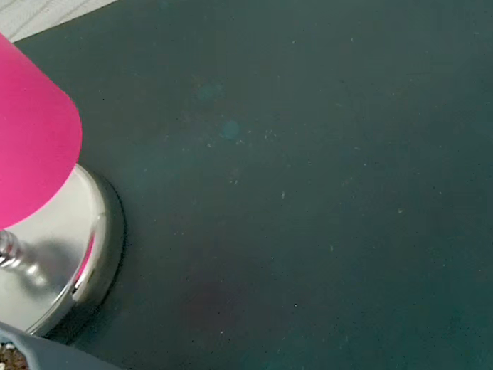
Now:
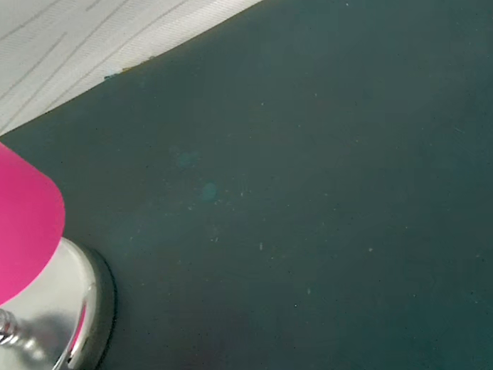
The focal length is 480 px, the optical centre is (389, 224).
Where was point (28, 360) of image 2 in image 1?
[29, 286]
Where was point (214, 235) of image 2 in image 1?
[234, 177]
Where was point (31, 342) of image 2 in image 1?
[34, 268]
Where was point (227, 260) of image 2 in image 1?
[246, 205]
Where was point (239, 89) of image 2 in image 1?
[269, 24]
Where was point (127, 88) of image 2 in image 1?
[148, 9]
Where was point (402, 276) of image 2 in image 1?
[432, 244]
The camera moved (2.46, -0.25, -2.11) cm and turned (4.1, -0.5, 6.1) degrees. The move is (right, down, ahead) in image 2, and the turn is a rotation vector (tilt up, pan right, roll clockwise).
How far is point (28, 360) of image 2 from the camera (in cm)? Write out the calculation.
In image 1: (29, 286)
Lens distortion: small, but non-square pixels can throw off triangulation
Depth by eye ~ 33.3 cm
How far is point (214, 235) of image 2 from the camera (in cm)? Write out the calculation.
In image 1: (234, 177)
Lens distortion: small
Corrected for the turn = (234, 177) rotated by (-4.1, 0.5, -6.1) degrees = (237, 228)
Shift in x = 237 - 214 = 23 px
Pixels from centre = 237 - 389 = -152 px
Depth = (focal length * move right - pixels from centre * move ahead) / shift = (480 * 2.46 - (-152) * (-2.11)) / 23 = (1180.8 - 320.72) / 23 = 860.08 / 23 = 37.4 cm
